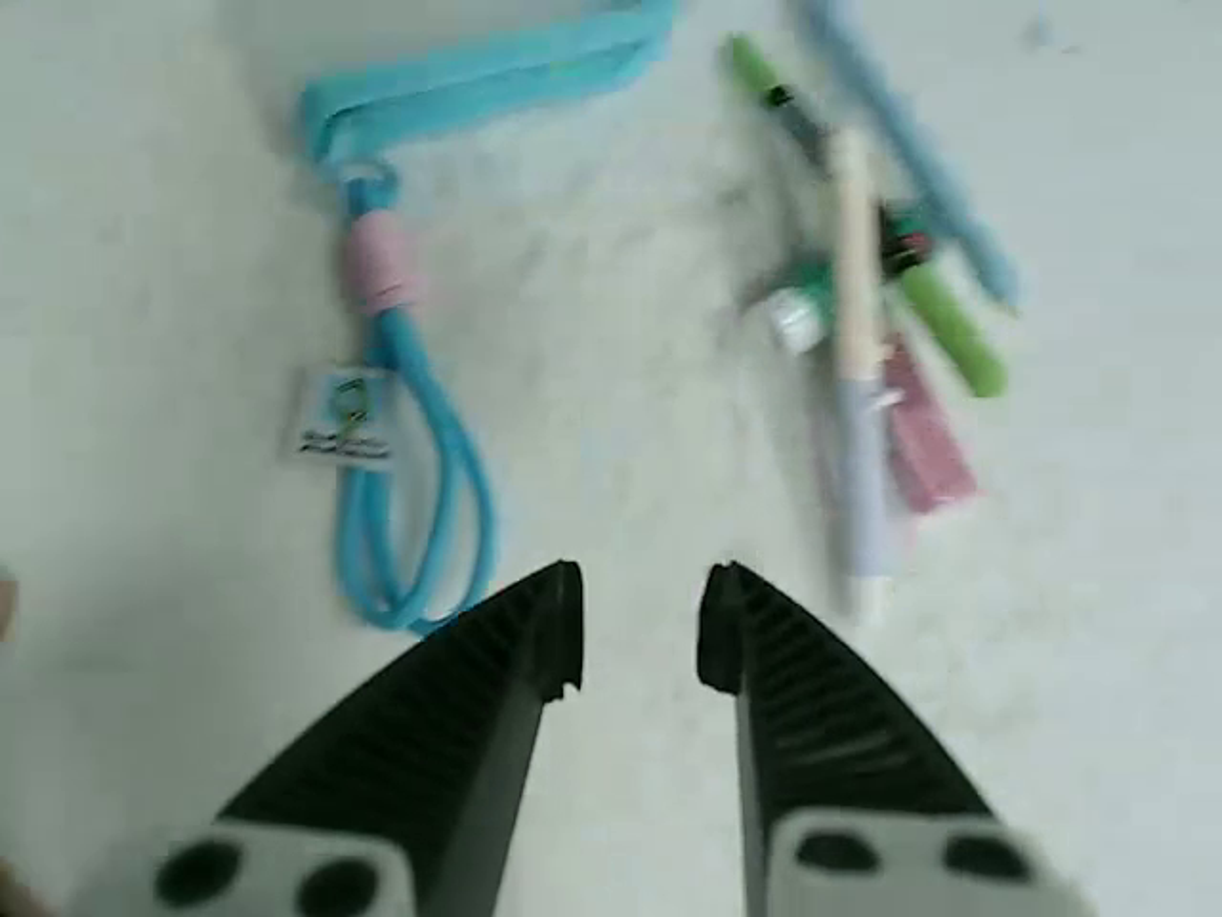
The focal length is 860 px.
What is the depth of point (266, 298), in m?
0.24
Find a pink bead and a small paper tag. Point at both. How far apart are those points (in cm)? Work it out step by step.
Pink bead: at (379, 272), depth ~ 24.3 cm
Small paper tag: at (346, 421), depth ~ 23.9 cm
Difference across the image ~ 4.3 cm
Depth difference = 24.3 - 23.9 = 0.4 cm
Total distance = sqrt(difference across the image**2 + depth difference**2) = sqrt(4.3**2 + 0.4**2) = 4.3 cm
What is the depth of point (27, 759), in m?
0.22
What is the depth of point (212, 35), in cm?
25.7
